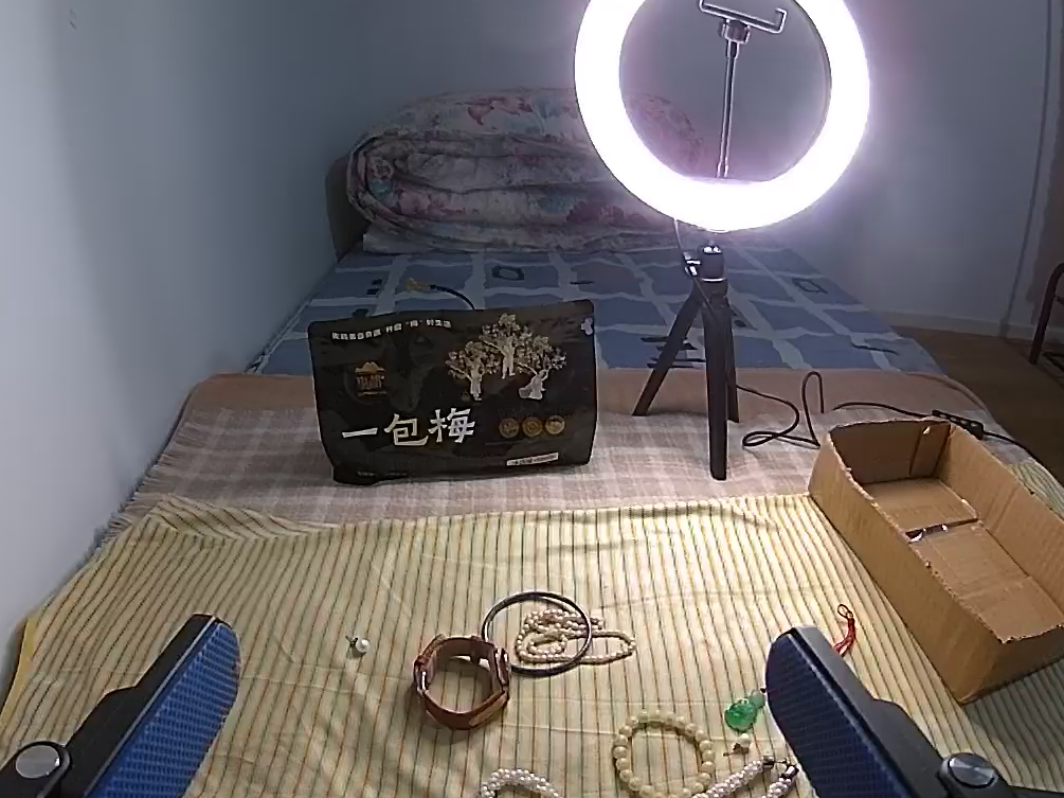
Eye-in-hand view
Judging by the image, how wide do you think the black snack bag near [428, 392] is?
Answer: About 14.1cm
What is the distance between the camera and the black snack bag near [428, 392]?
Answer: About 54.4cm
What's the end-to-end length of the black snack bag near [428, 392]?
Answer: About 23.7cm
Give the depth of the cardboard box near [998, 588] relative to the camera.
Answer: About 40.1cm
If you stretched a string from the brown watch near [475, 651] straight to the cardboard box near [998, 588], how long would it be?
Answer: About 41.8cm
